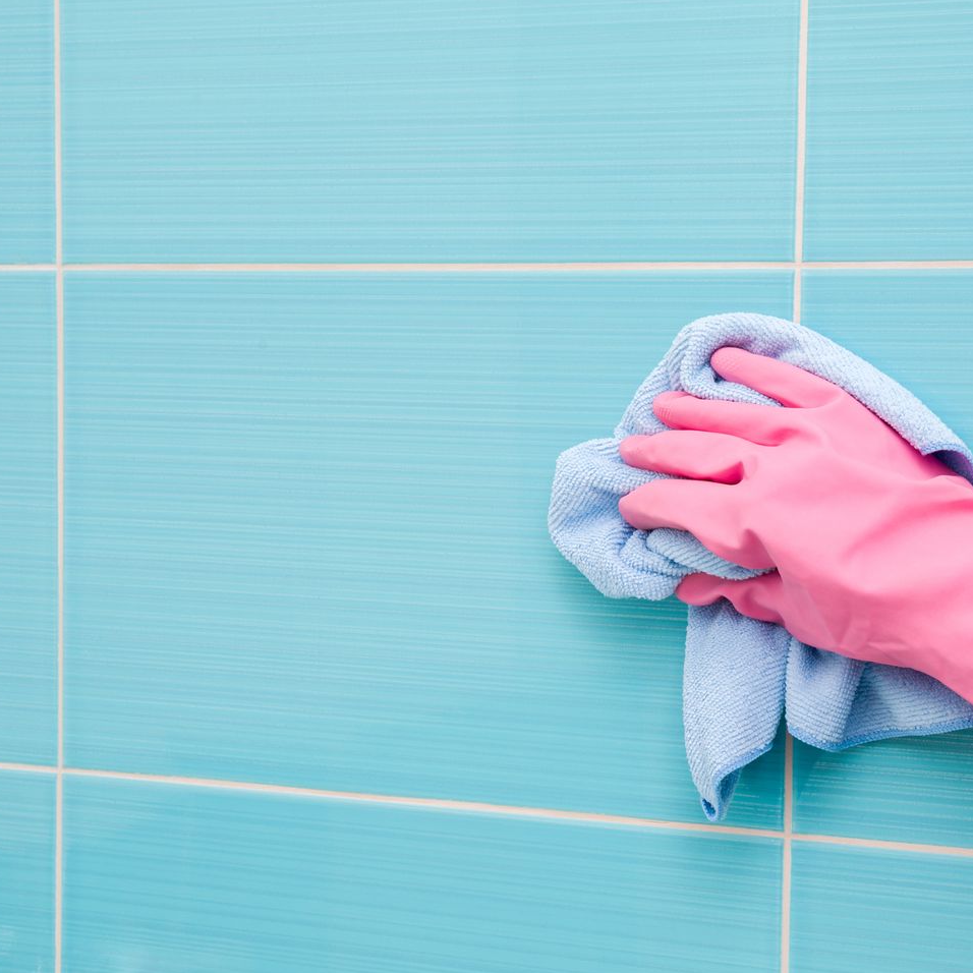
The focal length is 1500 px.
In reality, the glove finger at 695,516 is 22 millimetres wide.
The blue microfiber cloth at 723,635 appears at a camera distance of 639 millimetres.
Judging from the image, the rectangular tile at 365,537 is about 362 millimetres long.
From where the picture was taken, the glove finger at 695,516 is about 609 millimetres away.
Along the camera's viewing axis, the rectangular tile at 365,537 is 698 millimetres out.
